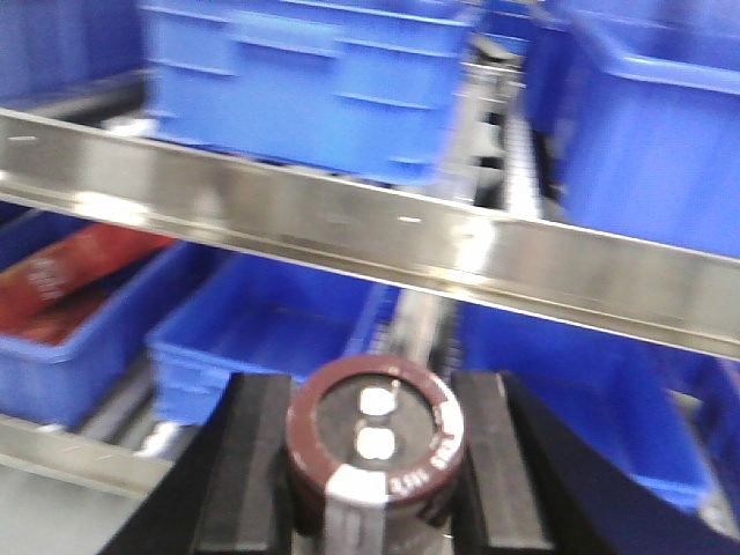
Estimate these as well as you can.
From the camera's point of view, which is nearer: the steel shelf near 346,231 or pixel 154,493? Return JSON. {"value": "pixel 154,493"}
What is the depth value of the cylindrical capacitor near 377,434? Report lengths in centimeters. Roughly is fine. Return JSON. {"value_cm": 10}
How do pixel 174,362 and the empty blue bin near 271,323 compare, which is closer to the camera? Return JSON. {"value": "pixel 174,362"}
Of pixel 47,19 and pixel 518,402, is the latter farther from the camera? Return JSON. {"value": false}
